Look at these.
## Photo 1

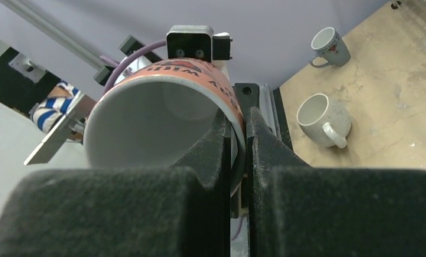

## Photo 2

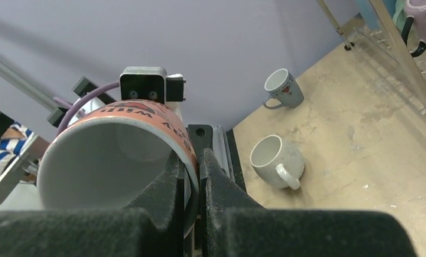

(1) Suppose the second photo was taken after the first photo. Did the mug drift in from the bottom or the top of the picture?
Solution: the top
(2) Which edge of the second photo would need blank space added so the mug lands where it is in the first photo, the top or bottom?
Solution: bottom
